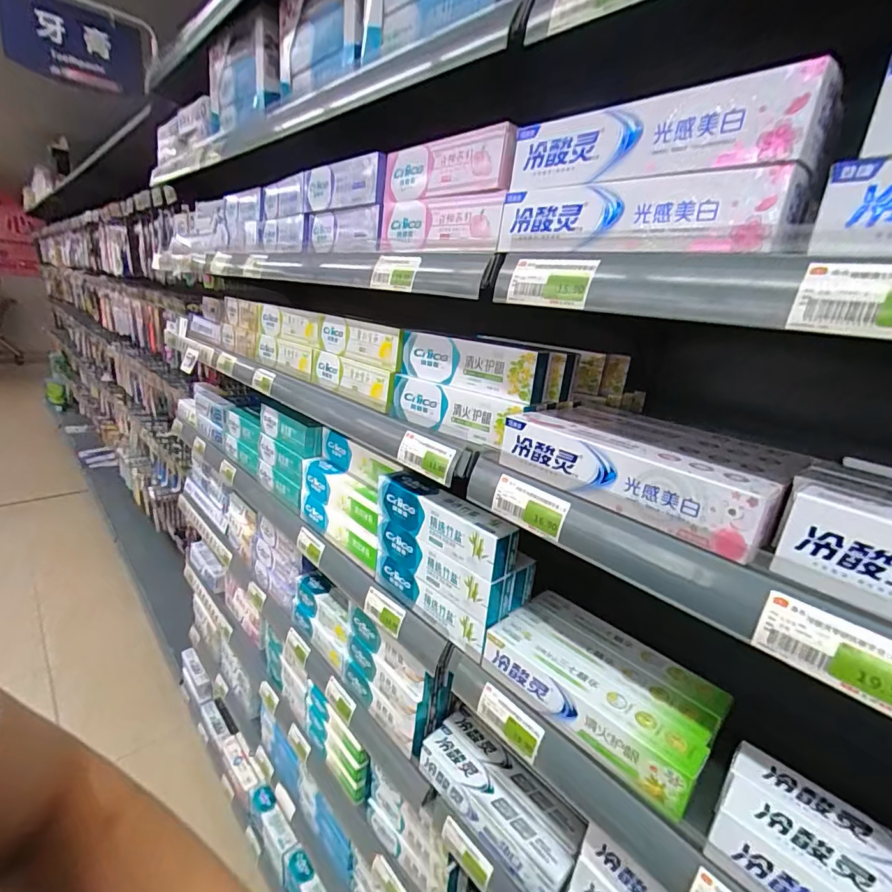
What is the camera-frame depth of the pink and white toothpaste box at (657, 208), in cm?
36.3
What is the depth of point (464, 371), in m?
0.530
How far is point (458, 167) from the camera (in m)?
0.480
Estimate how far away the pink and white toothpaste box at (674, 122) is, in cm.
34.2
